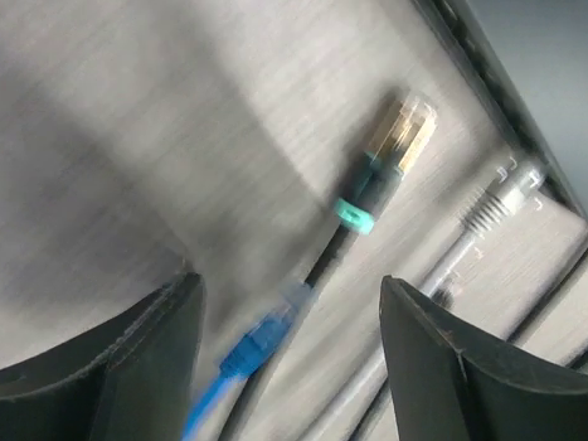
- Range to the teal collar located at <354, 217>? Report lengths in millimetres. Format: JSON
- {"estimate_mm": 158}
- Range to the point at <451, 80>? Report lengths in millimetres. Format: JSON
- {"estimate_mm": 158}
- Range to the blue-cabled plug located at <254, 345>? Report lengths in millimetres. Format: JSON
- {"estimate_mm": 148}
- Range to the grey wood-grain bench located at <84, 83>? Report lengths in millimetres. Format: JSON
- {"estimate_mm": 111}
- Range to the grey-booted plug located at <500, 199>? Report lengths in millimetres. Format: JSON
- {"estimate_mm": 173}
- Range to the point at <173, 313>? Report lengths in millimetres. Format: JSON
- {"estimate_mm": 117}
